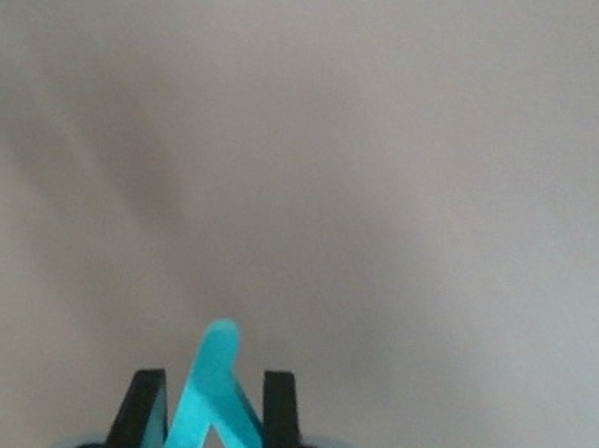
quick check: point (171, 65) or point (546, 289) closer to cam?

Looks like point (171, 65).

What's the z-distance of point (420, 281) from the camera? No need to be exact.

Point (420, 281) sits about 23 cm away.

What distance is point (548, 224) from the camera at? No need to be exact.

23 cm from the camera.

